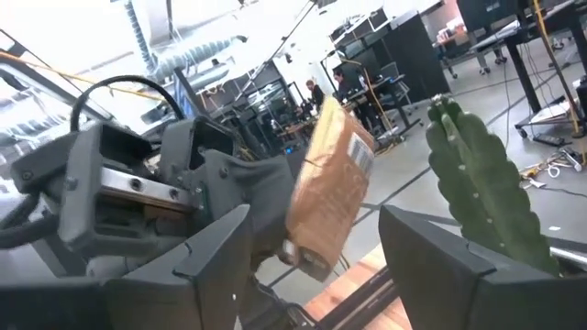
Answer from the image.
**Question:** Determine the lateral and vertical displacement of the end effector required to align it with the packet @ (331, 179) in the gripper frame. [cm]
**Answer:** Right 0.7 cm, then up 0.5 cm.

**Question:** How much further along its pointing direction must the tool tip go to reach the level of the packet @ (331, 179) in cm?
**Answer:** ~2.5 cm.

